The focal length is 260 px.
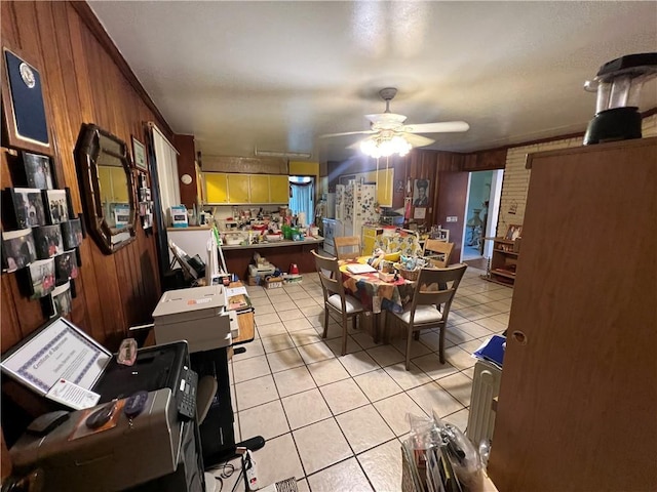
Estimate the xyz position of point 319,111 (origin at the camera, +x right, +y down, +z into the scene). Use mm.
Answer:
(-88, -1368, 2658)

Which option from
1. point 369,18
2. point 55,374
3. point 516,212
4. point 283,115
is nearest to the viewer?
point 55,374

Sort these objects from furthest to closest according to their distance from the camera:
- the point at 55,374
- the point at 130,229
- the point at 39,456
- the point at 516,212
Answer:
the point at 516,212 > the point at 130,229 > the point at 55,374 > the point at 39,456

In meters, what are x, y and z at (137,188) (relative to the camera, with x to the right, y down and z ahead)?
(-1.41, -0.43, 1.94)

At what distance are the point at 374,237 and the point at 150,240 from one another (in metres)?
3.39

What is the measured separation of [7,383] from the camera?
643 mm

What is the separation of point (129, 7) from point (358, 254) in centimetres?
296

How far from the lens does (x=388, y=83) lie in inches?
78.1

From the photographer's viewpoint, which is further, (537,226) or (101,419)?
(537,226)

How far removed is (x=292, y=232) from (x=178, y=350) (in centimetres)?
372

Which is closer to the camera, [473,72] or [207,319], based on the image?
[207,319]

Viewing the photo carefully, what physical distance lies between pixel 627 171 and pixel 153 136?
3046 mm

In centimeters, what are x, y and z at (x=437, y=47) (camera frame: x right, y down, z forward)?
(63, -114, 151)

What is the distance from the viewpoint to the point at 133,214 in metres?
1.79

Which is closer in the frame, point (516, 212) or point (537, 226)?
point (537, 226)

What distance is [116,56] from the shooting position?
156cm

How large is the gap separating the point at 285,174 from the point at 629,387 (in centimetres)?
588

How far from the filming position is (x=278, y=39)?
4.74 ft

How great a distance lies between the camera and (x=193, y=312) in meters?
1.30

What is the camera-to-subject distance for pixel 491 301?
3.72m

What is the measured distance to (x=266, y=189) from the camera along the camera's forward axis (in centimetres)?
585

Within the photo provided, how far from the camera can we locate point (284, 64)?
67.1 inches

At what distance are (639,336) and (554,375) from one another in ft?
0.91
